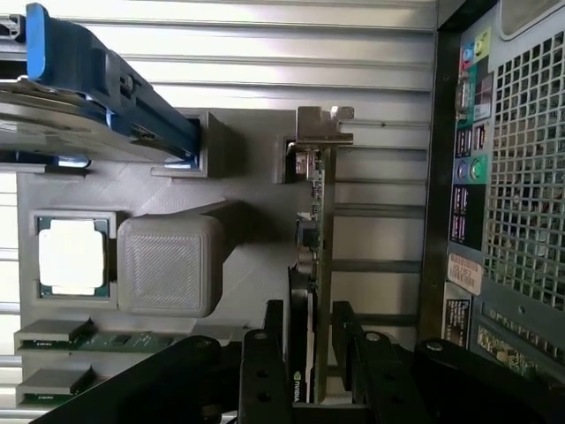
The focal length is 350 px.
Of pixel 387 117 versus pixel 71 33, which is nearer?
pixel 71 33

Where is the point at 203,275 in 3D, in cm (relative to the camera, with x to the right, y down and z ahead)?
(-2.2, 1.7, 9.9)

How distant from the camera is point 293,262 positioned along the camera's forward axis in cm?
24.0

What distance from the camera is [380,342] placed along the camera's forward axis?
10.5cm

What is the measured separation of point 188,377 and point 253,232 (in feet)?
0.498

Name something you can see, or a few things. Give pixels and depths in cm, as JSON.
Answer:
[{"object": "gpu", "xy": [313, 221], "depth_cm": 17.5}, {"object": "grey plastic holder", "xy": [252, 159], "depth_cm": 23.5}]

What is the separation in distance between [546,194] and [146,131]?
0.540 ft

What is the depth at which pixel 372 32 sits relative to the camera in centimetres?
23.5

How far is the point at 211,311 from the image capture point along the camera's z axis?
0.103 metres

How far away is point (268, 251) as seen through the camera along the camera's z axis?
0.787ft

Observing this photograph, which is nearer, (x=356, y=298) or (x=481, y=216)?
(x=481, y=216)

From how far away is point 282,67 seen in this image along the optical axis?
238mm

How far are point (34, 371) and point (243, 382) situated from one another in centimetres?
24.2

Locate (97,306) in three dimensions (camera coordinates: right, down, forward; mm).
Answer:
(-124, 60, 231)

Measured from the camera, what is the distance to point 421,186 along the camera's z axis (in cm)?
24.2

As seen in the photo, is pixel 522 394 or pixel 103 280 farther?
pixel 103 280

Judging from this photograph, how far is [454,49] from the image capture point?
0.708 ft

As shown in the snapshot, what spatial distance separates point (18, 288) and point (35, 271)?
29mm
